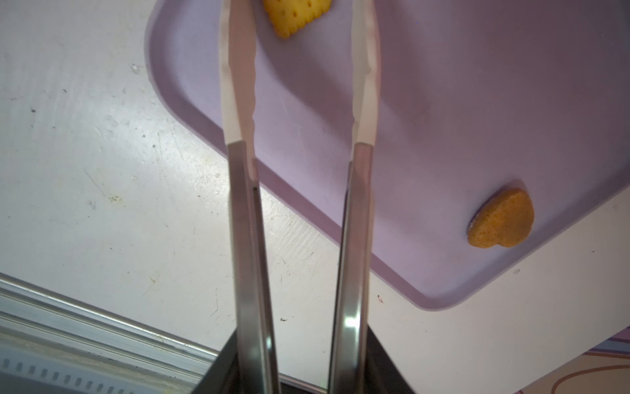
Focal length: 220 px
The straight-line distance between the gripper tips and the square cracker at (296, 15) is 0.143 m.
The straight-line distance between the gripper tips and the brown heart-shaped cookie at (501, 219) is 0.185 m.
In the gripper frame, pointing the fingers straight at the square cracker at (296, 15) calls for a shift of 0.006 m left and 0.116 m up.
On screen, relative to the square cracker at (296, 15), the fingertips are lower.
